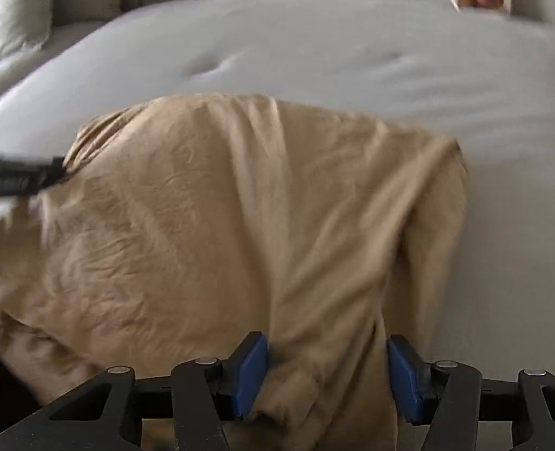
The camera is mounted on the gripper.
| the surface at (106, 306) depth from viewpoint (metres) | 0.153 |
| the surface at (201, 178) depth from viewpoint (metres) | 0.175 |
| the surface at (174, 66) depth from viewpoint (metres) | 0.383 |
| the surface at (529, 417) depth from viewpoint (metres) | 0.059 |
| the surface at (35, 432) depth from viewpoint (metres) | 0.059 |
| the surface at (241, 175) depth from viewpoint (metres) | 0.175 |
